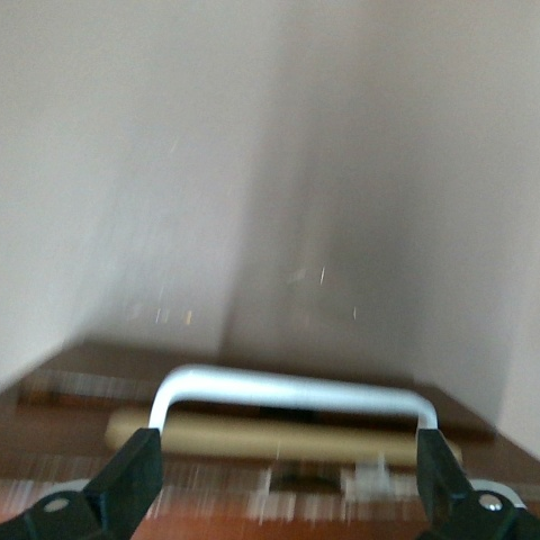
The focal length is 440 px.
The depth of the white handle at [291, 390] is 243 millimetres.
